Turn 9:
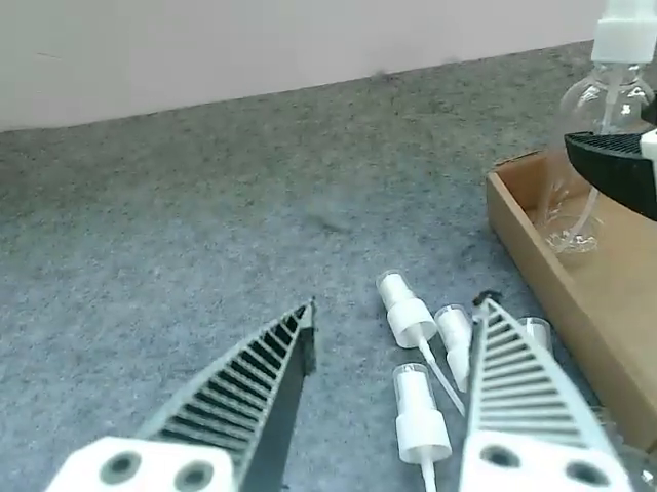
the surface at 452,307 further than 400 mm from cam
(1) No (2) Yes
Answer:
(1)
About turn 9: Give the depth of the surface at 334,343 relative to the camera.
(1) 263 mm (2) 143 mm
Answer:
(1)
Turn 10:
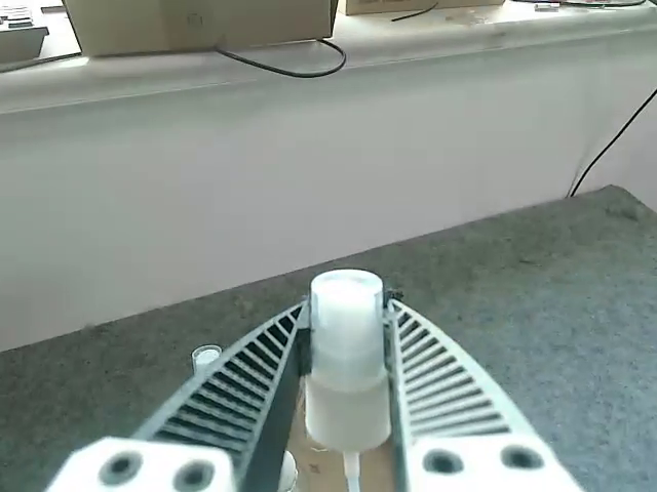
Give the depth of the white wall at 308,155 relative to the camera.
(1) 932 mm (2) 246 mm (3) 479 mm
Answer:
(3)
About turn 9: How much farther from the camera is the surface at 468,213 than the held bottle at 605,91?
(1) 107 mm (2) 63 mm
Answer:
(1)
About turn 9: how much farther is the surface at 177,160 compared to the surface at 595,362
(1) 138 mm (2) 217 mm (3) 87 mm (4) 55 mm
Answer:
(2)
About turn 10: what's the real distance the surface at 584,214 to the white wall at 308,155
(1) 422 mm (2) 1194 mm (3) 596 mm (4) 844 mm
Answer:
(1)
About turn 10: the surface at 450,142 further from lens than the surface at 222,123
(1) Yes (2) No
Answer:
(1)
